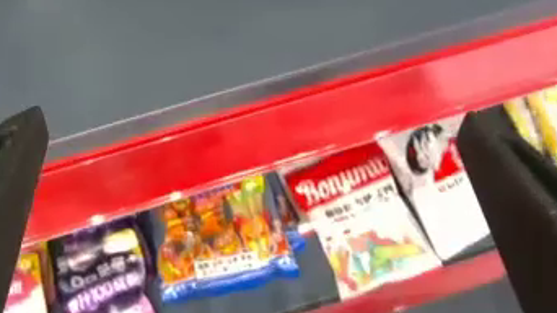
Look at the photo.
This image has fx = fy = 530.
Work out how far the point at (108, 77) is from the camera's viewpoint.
26.8 cm.

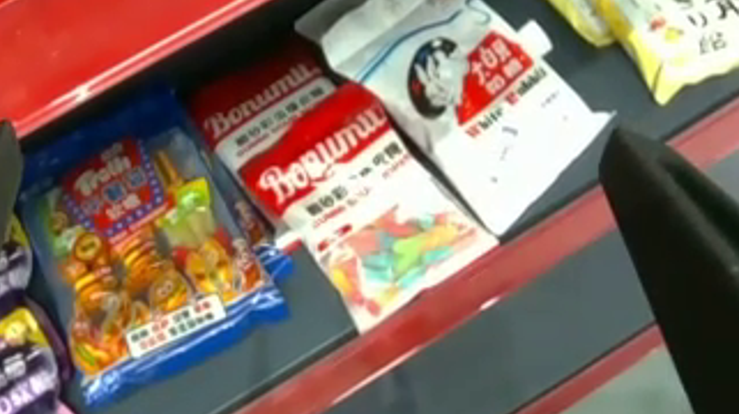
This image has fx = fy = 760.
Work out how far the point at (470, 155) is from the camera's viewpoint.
59.3 cm.

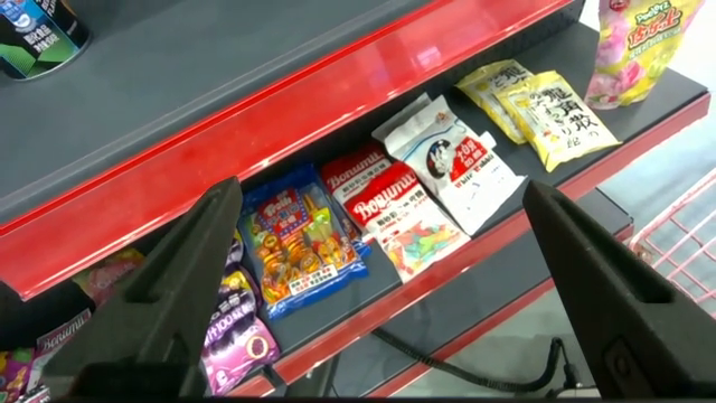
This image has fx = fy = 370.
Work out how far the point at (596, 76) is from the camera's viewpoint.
60.3 cm.

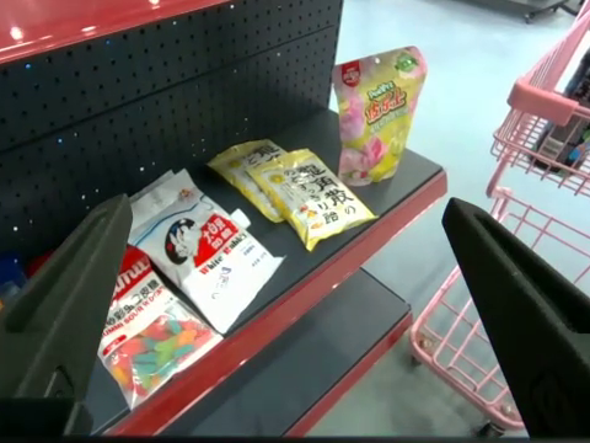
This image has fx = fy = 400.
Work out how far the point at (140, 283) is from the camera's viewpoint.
46.4 cm.

